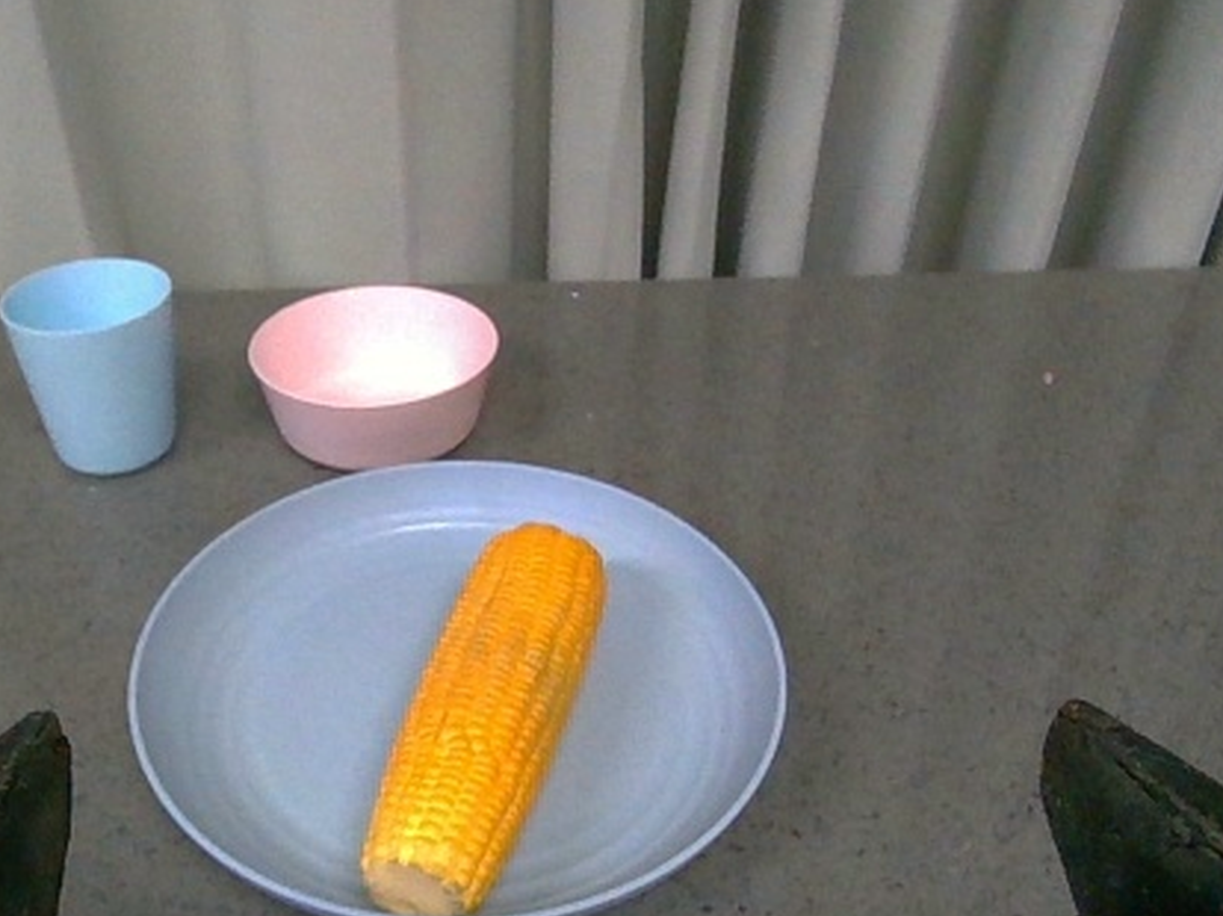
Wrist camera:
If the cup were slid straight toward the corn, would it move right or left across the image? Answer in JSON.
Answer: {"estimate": "right"}
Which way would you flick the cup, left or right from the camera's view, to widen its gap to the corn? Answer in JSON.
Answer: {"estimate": "left"}
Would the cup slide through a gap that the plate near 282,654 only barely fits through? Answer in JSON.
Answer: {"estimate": "yes"}
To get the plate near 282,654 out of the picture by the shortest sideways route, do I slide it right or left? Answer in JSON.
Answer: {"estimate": "left"}
